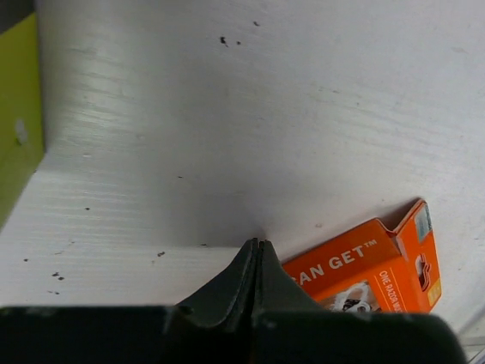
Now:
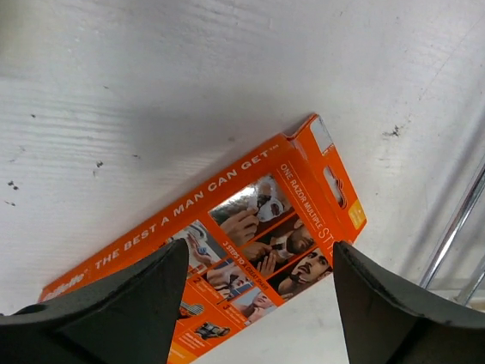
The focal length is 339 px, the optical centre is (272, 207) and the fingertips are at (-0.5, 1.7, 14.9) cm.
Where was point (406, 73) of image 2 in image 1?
out of view
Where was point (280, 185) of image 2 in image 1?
[373, 289]
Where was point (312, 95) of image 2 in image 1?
[423, 180]
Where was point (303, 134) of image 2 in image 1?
[406, 228]
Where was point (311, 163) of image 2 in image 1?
[407, 257]
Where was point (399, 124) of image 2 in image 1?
out of view
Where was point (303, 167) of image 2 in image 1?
[401, 269]
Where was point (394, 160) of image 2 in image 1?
out of view
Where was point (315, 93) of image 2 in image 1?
[427, 177]
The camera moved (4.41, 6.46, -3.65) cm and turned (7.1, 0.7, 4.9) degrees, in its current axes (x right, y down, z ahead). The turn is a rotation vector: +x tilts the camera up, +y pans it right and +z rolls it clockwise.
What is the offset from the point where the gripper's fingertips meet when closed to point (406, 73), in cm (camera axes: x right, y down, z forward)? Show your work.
Match in image 1: out of view, so can't triangulate
Depth by eye ≈ 20.2 cm
Right of the camera = (x - centre x) × depth / focal length = (406 - 272) × 20.2 / 339 = 8.0 cm
Down from the camera = (y - centre y) × depth / focal length = (73 - 207) × 20.2 / 339 = -8.0 cm
From the fingertips = (right, down, depth) - fingertips = (8.0, -8.0, 20.2) - (-0.5, 1.7, 14.9) = (8.5, -9.7, 5.3) cm
Between the fingers? no
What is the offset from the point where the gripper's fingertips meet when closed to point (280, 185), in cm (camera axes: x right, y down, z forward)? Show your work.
Match in image 1: (373, 289)
Lens distortion: small
With the camera's turn undone = (373, 289) rotated by (-7.1, -0.7, -4.9) degrees = (381, 325)
Parallax in y = 325 - 185 = 140 px
Pixels from centre = 325 - 207 = 118 px
Depth = (focal length × move down - pixels from centre × move ahead) / parallax = (339 × 6.46 - 118 × (-3.65)) / 140 = (2189.94 - (-430.7)) / 140 = 2620.64 / 140 = 18.7 cm
Right of the camera = (x - centre x) × depth / focal length = (280 - 272) × 18.7 / 339 = 0.4 cm
Down from the camera = (y - centre y) × depth / focal length = (185 - 207) × 18.7 / 339 = -1.2 cm
From the fingertips = (right, down, depth) - fingertips = (0.4, -1.2, 18.7) - (-0.5, 1.7, 14.9) = (0.9, -2.9, 3.8) cm
Between the fingers? no
